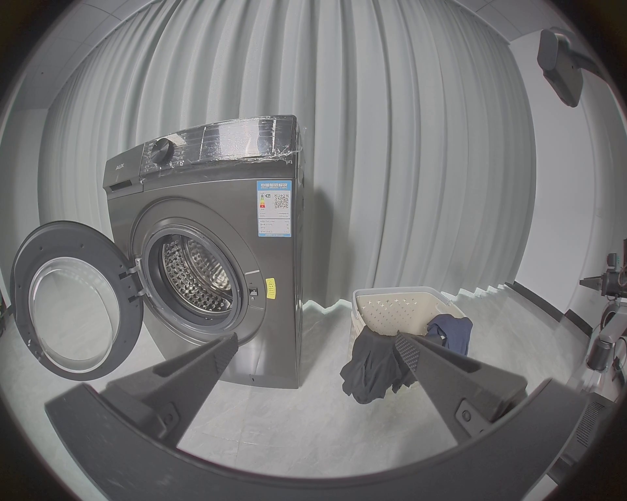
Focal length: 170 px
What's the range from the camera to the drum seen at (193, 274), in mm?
507 mm
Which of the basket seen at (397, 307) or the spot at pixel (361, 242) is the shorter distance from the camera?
the basket seen at (397, 307)
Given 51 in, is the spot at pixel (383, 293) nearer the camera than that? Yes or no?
yes
